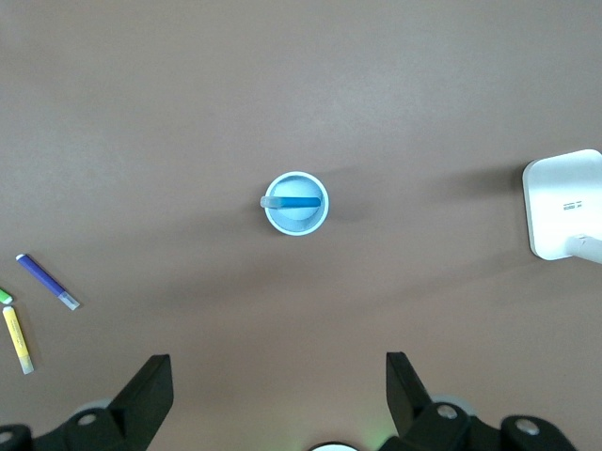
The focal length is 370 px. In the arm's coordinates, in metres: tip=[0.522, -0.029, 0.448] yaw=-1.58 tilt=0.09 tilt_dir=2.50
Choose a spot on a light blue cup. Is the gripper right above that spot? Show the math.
Light blue cup: at (297, 221)
Going straight down, the gripper lands at: (308, 212)
Gap right in the image ≈ -0.018 m
Gap up in the image ≈ -0.013 m
Image right, in the arm's axes = (cos(yaw), sin(yaw)) = (cos(-1.58), sin(-1.58)) = (-0.009, -1.000)
Image up, in the arm's axes = (-sin(yaw), cos(yaw)) = (1.000, -0.009)
Move = gap right × image right + gap up × image up = -0.018 × (-0.009, -1.000) + (-0.013) × (1.000, -0.009) = (-0.013, 0.018) m
New position = tip + move = (0.522, -0.029) + (-0.013, 0.018) = (0.509, -0.011) m
Distance to move = √((-0.013)² + 0.018²) = 0.022 m
Lined up (within 0.02 m)? 0.022 ≥ 0.02, so no
